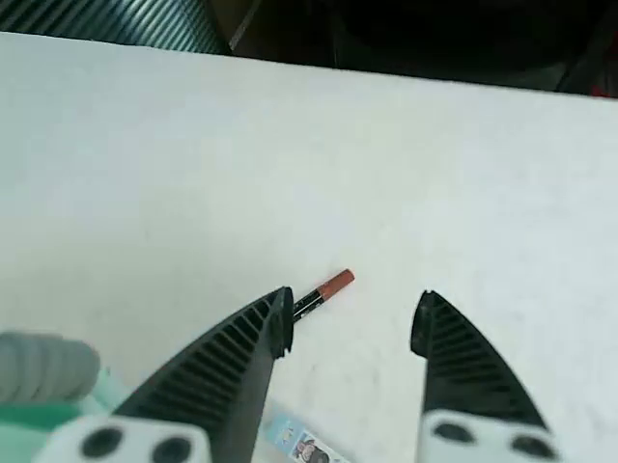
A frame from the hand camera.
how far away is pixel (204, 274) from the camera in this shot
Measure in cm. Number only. 30.4
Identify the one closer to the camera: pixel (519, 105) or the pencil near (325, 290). pencil near (325, 290)
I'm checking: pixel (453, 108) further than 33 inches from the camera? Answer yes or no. no
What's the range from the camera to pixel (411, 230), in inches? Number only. 12.0
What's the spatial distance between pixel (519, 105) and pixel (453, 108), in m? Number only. 0.051
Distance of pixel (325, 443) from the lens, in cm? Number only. 24.3
